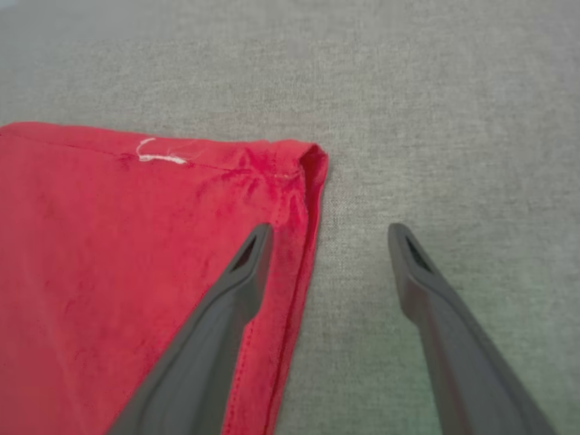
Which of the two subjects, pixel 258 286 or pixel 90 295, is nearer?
pixel 258 286

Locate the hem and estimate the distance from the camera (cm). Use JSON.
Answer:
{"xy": [302, 211], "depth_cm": 12.5}

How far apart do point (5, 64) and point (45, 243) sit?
0.182 m

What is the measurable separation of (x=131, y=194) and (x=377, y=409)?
0.468 feet

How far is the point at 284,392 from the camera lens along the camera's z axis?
110 millimetres

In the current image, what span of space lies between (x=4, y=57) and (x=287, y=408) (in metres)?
0.328

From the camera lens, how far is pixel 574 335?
8.9cm

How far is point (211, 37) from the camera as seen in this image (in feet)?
0.594

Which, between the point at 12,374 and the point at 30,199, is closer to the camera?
the point at 12,374

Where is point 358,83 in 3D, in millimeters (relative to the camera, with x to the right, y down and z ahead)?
(33, -65, 141)

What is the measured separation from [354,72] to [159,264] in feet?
0.421

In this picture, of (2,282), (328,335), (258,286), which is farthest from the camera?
(2,282)

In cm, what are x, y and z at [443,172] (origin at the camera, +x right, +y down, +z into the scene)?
(6.3, -1.9, 11.6)

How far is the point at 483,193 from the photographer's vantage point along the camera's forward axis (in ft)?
0.358

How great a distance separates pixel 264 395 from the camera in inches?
4.32

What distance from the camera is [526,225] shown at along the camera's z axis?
102 mm

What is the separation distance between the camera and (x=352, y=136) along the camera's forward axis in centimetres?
13.1

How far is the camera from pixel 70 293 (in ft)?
0.478
